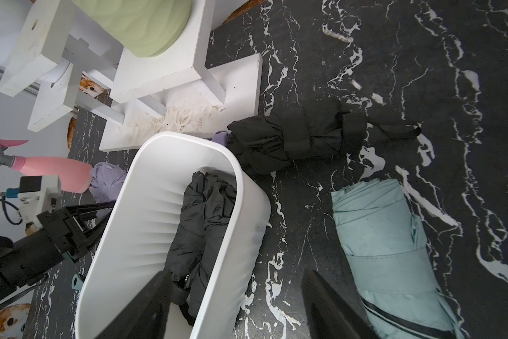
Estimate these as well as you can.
<question>Relative to where the hand is now, is the black umbrella left or right?</question>
<answer>right</answer>
<question>how far ahead of the gripper tips is the white storage box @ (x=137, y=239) along its axis
Round it.</question>
<answer>roughly 13 centimeters</answer>
<question>Teleop question: on the wrist feed, do I drive up or down to aim at the black umbrella?</question>
<answer>up</answer>
<question>Is the white storage box positioned to the left or right of the gripper in this frame?</question>
<answer>left</answer>
<question>If the end effector travels 9 centimeters straight along where it's pointed, does it stop short of the black umbrella? Return a boolean.</question>
<answer>true</answer>
